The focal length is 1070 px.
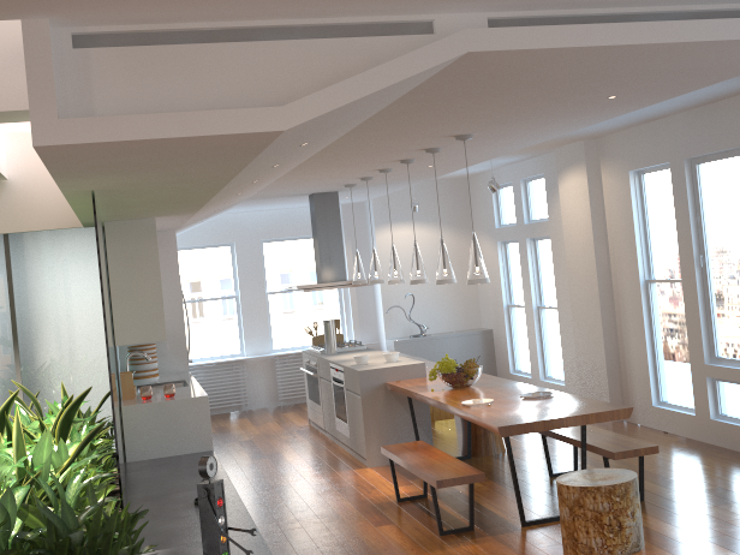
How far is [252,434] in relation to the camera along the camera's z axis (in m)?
11.7

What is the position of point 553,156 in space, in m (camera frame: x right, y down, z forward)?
(1.93, -1.27, 11.11)

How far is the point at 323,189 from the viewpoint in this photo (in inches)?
427

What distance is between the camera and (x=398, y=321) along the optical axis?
1369cm

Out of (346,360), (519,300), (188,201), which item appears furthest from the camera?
(519,300)

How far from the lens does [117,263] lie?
8472mm

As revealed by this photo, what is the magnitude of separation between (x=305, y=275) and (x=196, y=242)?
150 centimetres

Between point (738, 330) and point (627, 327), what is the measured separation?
173 centimetres

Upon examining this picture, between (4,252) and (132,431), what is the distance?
1876 mm

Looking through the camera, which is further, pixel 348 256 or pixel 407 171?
pixel 348 256

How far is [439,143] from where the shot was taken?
739 centimetres

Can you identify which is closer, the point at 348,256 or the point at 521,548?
the point at 521,548

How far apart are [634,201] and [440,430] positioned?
3012mm

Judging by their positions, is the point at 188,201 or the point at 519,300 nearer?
the point at 188,201

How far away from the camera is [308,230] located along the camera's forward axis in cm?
1398

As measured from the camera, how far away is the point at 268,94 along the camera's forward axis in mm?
4017

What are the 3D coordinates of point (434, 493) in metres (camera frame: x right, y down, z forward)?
(0.40, 1.35, 6.71)

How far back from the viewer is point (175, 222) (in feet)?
31.7

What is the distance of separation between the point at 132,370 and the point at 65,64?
667 centimetres

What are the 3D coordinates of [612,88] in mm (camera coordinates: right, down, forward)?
(1251, -978, 5429)

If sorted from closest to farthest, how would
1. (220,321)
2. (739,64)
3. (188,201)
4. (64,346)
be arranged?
(739,64), (188,201), (64,346), (220,321)

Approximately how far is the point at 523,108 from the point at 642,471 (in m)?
2.67

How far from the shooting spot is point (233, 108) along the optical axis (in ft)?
13.1
